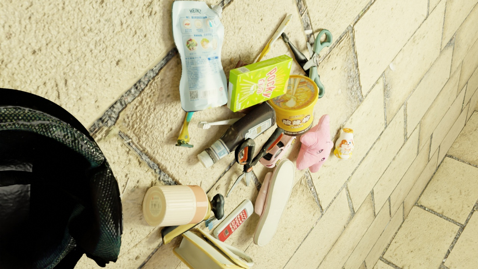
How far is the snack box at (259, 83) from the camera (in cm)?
71.3
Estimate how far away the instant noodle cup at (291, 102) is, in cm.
84.1
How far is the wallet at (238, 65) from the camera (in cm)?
74.1
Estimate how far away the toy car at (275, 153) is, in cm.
90.5
